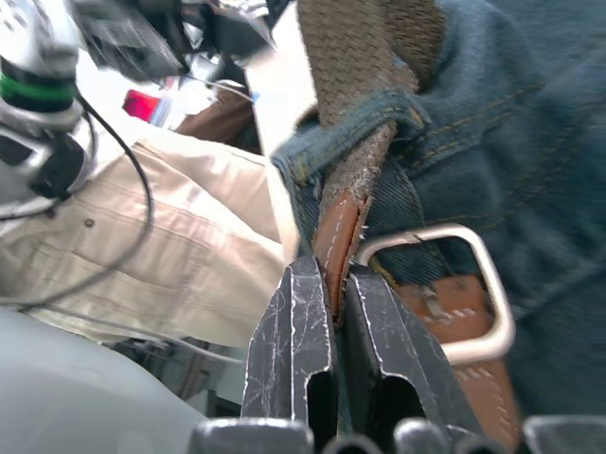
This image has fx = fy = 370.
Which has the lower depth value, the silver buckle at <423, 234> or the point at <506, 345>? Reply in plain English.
That's the point at <506, 345>.
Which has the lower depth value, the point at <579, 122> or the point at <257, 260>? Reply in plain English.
That's the point at <579, 122>.
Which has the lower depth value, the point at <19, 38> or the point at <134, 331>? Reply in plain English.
That's the point at <19, 38>.
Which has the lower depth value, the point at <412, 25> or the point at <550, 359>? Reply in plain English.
That's the point at <550, 359>.
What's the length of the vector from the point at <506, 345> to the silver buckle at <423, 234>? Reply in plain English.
The distance is about 42 millimetres.
